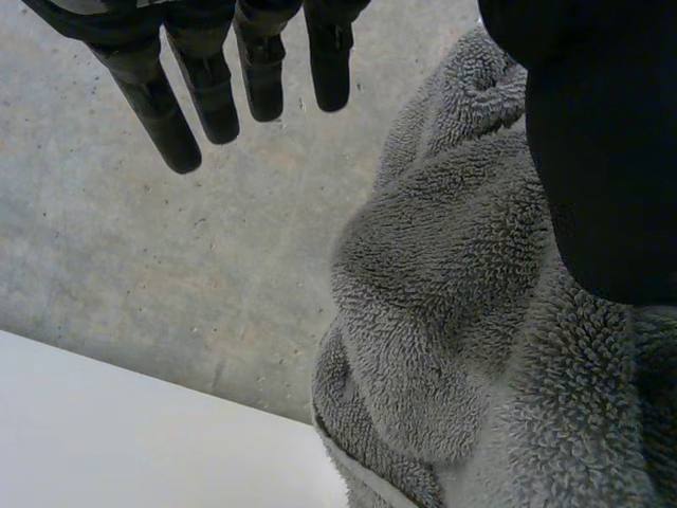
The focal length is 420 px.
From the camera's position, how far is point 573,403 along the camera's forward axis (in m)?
0.091

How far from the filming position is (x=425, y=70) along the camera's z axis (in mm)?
453

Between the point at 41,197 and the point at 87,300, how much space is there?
109 mm

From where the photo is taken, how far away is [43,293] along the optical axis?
0.403 m

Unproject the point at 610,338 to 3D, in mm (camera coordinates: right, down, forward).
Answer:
(63, 19, 96)

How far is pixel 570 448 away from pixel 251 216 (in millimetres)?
380

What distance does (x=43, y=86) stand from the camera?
399 millimetres

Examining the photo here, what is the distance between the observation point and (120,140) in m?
0.410

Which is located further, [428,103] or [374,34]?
[374,34]

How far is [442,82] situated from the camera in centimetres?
19.7

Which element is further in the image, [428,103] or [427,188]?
[428,103]

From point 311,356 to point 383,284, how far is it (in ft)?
1.027

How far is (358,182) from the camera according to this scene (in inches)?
17.54

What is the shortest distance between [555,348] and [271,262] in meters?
0.358

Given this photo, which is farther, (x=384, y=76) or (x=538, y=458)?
(x=384, y=76)

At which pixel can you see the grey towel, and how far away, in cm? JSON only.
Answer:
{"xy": [455, 318], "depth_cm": 13.1}

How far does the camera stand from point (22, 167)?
0.398 metres

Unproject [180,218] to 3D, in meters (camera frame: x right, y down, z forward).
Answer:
(-0.161, -0.040, 0.420)
